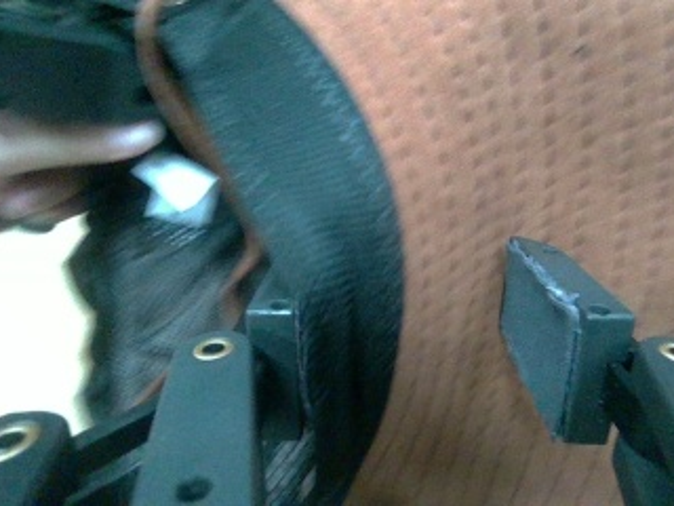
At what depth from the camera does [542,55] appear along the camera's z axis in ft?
0.40

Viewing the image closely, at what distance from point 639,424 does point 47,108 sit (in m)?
0.17

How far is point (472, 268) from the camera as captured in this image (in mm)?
111

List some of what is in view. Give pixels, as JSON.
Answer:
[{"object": "black inner band", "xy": [335, 241]}]

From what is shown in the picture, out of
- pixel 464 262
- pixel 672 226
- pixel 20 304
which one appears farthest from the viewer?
pixel 20 304

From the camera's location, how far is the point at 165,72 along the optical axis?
0.478ft

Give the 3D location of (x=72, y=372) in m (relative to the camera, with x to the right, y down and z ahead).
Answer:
(-0.192, 0.087, 0.348)

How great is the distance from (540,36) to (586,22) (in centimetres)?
1.4

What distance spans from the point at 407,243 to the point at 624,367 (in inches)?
2.30

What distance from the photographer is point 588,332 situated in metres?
0.07

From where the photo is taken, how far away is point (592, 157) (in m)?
0.13

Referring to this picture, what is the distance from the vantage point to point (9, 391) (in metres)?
0.34

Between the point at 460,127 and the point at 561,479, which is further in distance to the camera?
the point at 561,479

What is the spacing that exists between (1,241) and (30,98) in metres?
0.40

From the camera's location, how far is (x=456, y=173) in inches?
4.74

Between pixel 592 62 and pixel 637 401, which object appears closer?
pixel 637 401

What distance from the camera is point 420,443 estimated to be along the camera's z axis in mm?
137

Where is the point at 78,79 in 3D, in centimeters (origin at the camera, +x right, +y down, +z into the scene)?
(-7.7, -5.2, 14.3)
